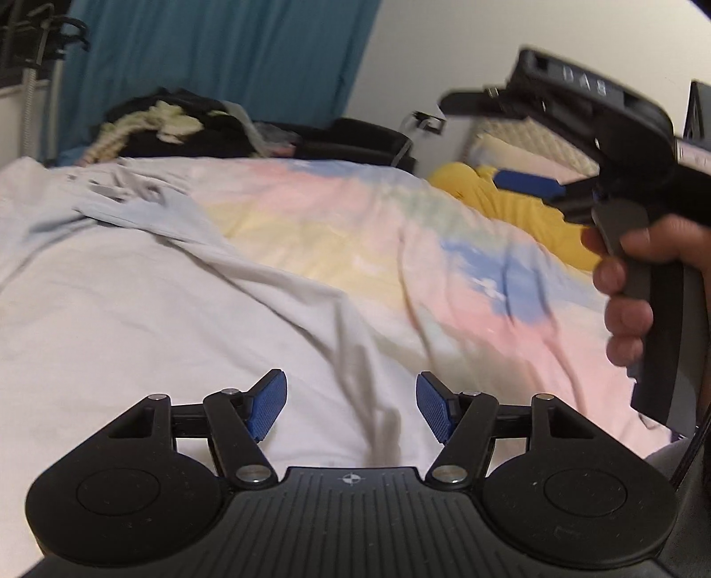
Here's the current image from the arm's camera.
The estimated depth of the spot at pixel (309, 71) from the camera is 1586 millimeters.
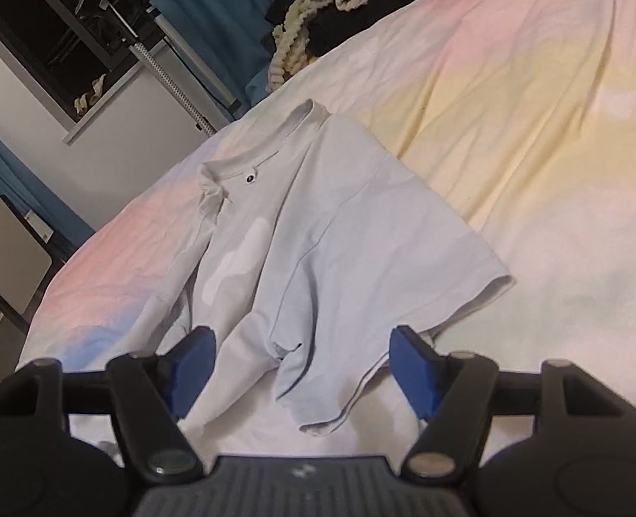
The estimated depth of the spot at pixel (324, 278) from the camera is 303 millimeters.
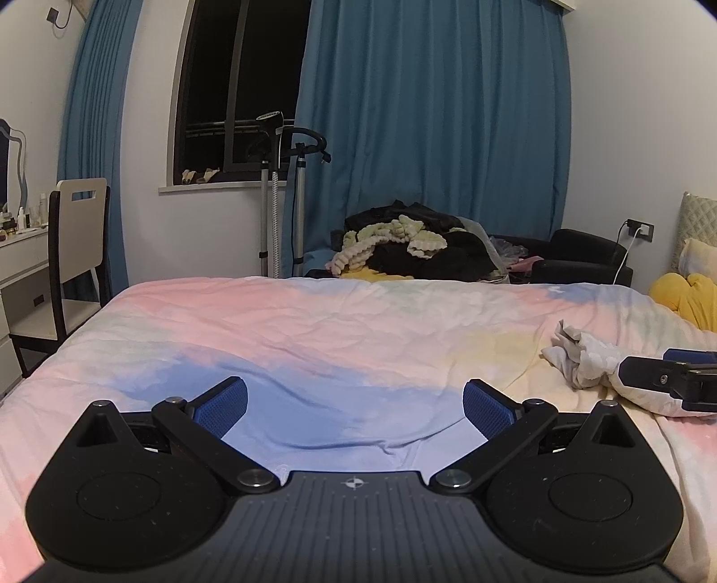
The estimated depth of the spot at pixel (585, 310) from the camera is 660 millimeters.
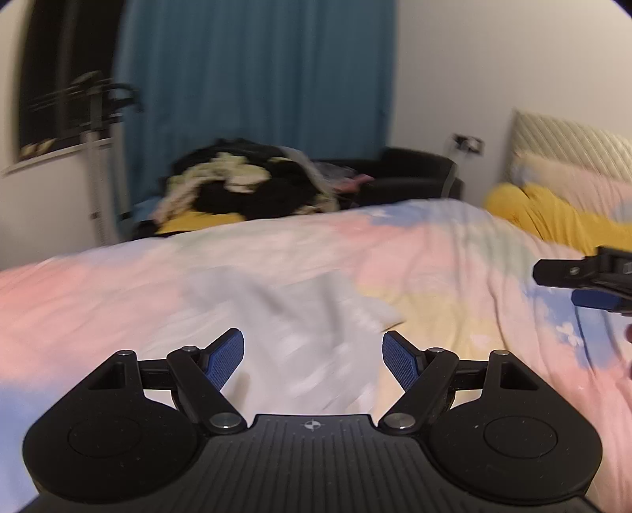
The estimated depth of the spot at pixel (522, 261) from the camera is 551 millimeters.
